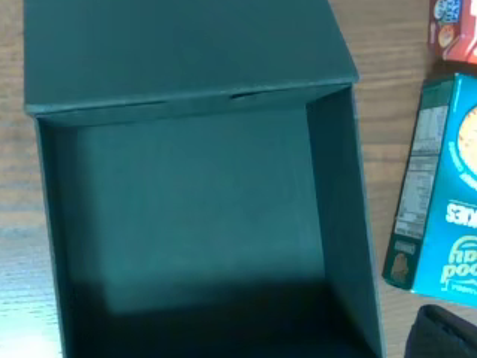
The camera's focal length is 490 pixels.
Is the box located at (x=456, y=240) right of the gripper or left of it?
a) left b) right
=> b
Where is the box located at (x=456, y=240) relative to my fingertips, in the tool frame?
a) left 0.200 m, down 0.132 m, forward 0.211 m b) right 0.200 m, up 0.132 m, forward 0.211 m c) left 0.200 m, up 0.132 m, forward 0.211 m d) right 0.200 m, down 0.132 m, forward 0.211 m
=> d
